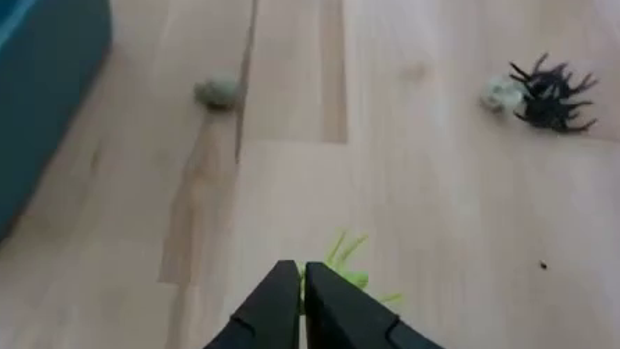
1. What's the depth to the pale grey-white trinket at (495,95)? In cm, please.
~20.3 cm
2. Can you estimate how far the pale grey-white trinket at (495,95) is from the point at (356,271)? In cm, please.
~10.3 cm
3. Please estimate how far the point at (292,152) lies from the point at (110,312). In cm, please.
~8.9 cm
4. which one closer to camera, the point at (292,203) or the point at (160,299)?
the point at (160,299)
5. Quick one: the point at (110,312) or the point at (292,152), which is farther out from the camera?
the point at (292,152)
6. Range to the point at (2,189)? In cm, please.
~13.6 cm
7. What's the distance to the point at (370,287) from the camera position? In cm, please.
~15.3 cm
